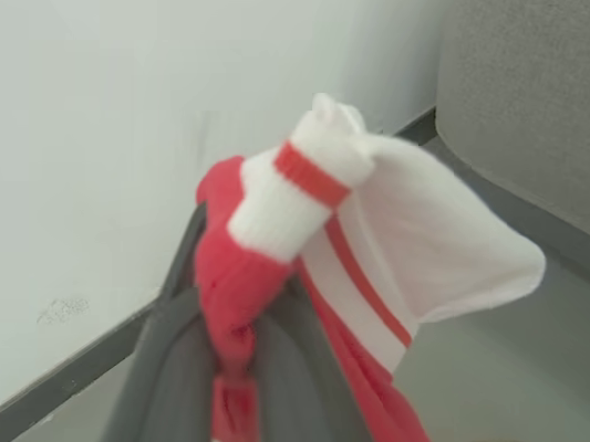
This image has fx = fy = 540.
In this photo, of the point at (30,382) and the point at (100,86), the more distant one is the point at (30,382).
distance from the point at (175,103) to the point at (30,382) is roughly 0.275 metres
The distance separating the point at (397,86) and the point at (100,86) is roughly 0.331 metres.
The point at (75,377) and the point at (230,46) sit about 0.326 metres from each other.
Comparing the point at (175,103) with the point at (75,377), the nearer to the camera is the point at (175,103).
